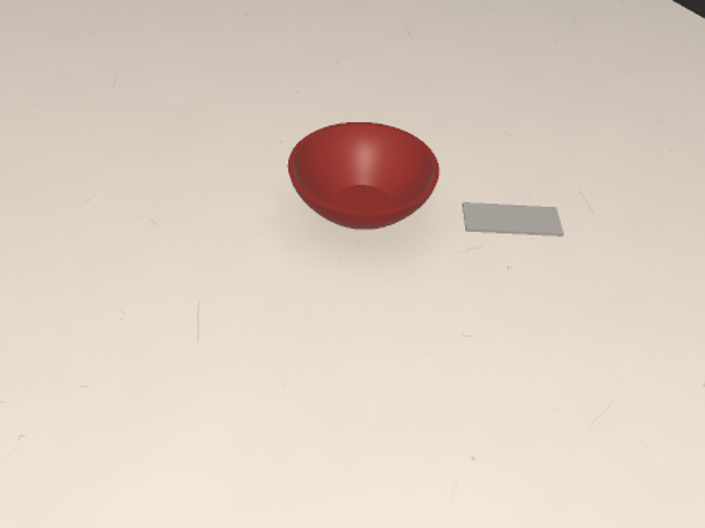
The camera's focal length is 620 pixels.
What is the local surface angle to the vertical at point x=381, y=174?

45°.

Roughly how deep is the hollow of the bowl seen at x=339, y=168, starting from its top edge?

4.1 centimeters.

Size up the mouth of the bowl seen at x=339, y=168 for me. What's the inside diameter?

10.8 centimeters.

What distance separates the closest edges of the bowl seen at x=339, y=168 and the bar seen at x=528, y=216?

4.1 centimeters.

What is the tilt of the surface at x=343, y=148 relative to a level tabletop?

57°.

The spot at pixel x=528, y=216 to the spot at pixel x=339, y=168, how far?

16.3 centimeters.

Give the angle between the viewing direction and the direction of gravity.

43°.

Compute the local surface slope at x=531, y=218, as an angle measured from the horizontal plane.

0°.

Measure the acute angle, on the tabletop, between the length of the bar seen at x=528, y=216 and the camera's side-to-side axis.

3°.

